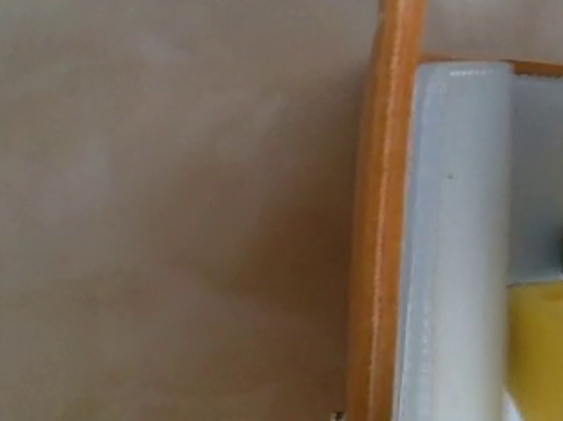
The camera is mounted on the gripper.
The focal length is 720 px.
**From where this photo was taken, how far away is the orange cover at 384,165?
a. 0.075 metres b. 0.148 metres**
a.

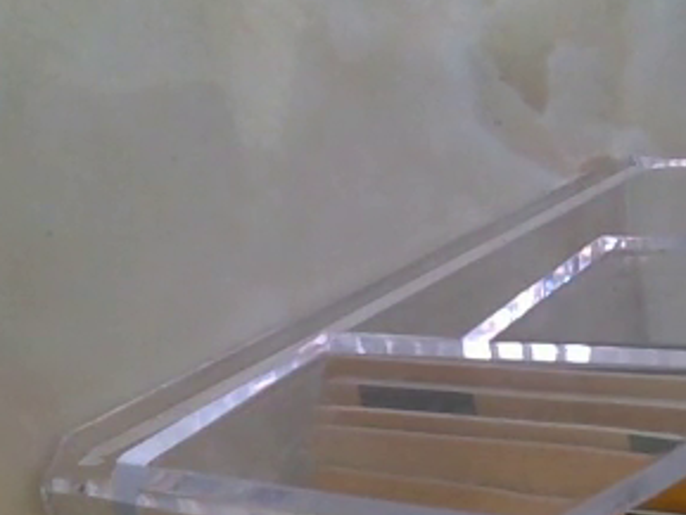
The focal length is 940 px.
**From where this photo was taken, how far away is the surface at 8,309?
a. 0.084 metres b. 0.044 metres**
a.

